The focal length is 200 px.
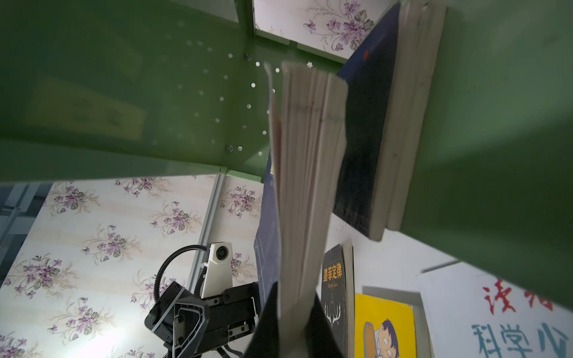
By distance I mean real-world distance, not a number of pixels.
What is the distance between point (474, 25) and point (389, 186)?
0.08 m

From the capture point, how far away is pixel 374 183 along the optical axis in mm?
120

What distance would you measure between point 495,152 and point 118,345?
989 mm

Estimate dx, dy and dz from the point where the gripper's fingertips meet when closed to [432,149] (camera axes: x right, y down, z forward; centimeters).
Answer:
(7.8, -6.4, 1.4)

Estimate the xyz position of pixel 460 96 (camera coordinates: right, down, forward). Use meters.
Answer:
(0.083, -0.037, 0.098)

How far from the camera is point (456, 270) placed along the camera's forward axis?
202mm

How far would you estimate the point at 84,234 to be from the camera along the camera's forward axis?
2.270 feet

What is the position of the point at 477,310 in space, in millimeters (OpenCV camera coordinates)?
(166, 111, 178)

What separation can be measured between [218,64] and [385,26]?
0.695 ft

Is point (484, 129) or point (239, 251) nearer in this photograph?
point (484, 129)

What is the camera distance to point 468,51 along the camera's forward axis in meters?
0.10

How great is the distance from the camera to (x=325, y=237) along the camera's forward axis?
71 mm

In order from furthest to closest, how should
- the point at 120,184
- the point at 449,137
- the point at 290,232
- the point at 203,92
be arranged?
the point at 120,184 → the point at 203,92 → the point at 449,137 → the point at 290,232

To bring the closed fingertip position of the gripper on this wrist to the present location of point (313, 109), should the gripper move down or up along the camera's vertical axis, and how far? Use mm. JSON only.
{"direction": "up", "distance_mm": 71}

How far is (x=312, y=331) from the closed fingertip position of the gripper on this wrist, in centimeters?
2.8

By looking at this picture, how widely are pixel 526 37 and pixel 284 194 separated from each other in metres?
0.10

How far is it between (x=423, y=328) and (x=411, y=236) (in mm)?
188

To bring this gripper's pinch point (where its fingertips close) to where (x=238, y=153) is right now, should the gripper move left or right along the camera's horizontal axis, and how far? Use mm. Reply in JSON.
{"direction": "left", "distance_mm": 74}

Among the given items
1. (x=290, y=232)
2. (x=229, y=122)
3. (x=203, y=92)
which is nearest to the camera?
(x=290, y=232)

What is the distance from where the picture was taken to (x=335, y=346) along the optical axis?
0.207ft

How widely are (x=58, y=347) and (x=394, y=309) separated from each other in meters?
0.97

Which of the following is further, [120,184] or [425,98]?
[120,184]

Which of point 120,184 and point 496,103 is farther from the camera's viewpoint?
point 120,184

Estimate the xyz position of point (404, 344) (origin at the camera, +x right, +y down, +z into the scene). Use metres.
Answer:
(0.132, 0.181, 0.233)

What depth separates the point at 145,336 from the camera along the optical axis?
66.0cm

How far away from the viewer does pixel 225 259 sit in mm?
349

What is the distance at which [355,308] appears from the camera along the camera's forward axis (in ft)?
1.13
